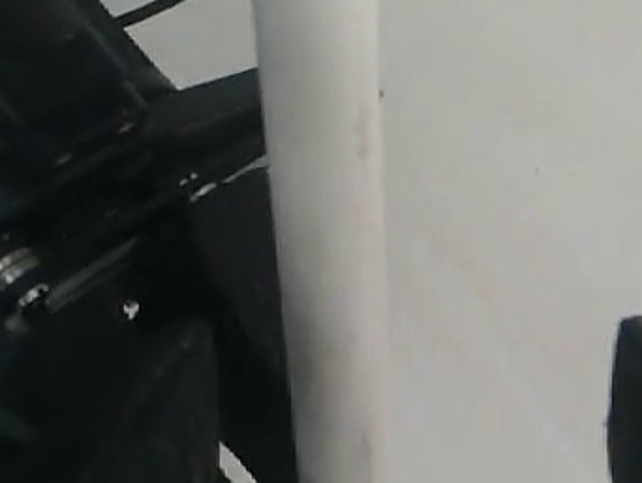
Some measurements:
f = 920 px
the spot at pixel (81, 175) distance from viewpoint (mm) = 148
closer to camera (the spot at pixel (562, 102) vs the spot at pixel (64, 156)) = spot at pixel (64, 156)
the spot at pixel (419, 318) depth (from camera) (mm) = 417
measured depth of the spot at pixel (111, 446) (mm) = 90
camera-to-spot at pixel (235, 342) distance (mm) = 164
